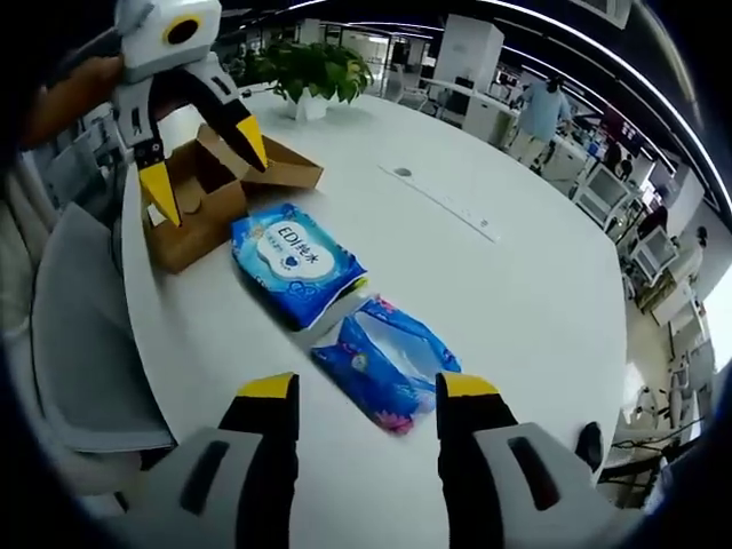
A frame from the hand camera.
In camera coordinates, the tissue pack at pixel (388, 357) has a depth of 19.5 centimetres.
Of the wipes pack at pixel (297, 262) and pixel (384, 340), the camera is closer to pixel (384, 340).
Along the optical axis, pixel (269, 133) is offset behind pixel (294, 280) by 34.5 centimetres.
The depth of pixel (518, 201) exceeds that of pixel (259, 289) by 23.8 centimetres.
Measured from the camera, pixel (550, 142) is 179.0 centimetres away.
